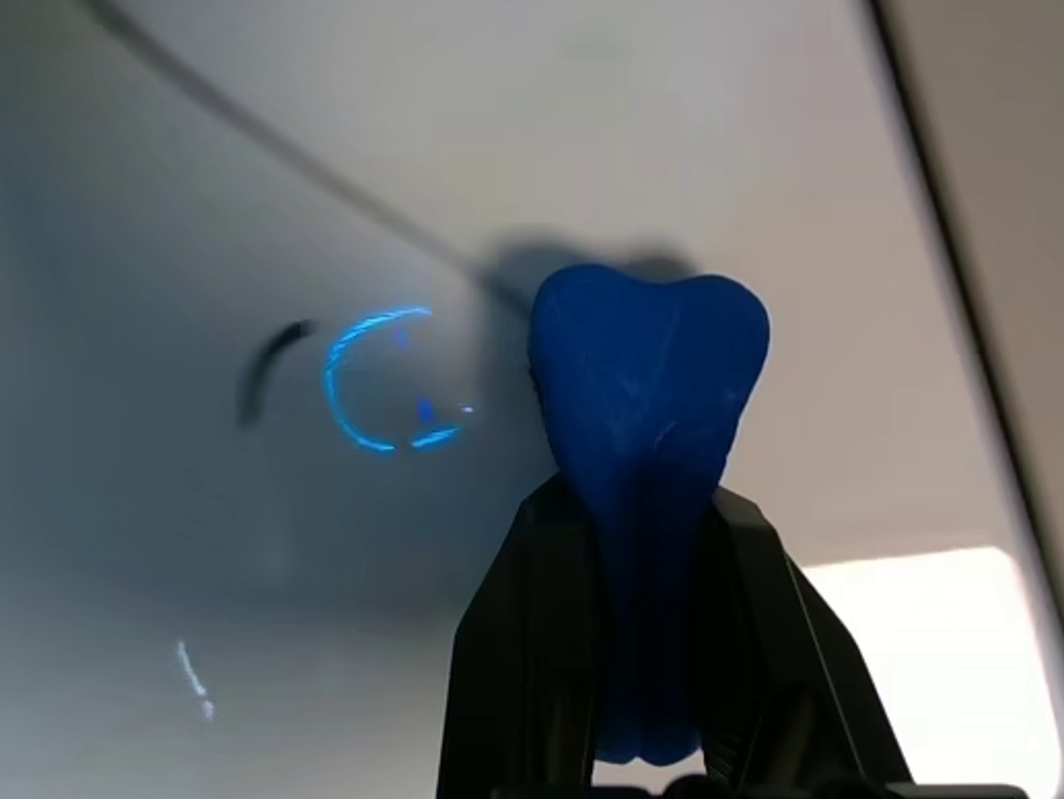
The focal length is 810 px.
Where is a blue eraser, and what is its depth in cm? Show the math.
Position in the image: (651, 433)
Endpoints: (607, 761), (655, 281)
Size in the image = sqrt((655 - 607)**2 + (761 - 281)**2) = 482 px
Real size ~ 7.3 cm
Distance = focal length * real size / size in the image = 810 * 7.3 / 482 = 12.3 cm
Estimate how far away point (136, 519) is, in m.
0.139
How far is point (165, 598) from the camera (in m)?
0.141
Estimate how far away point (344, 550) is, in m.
0.149
